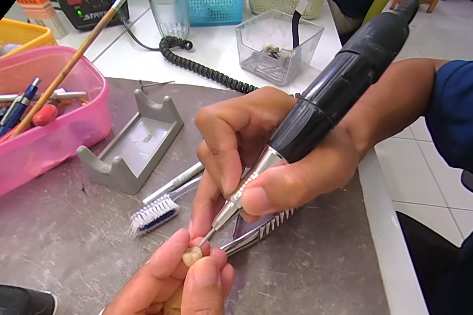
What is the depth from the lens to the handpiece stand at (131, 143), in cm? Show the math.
Opposite edges: (171, 98), (89, 180)
Physical size across the view ≈ 11.7 cm
Apparent size = √((171 - 89)² + (180 - 98)²) = 116 px
Focal length ≈ 240 px
Depth = focal length × physical size / apparent size = 240 × 11.7 / 116 = 24.2 cm
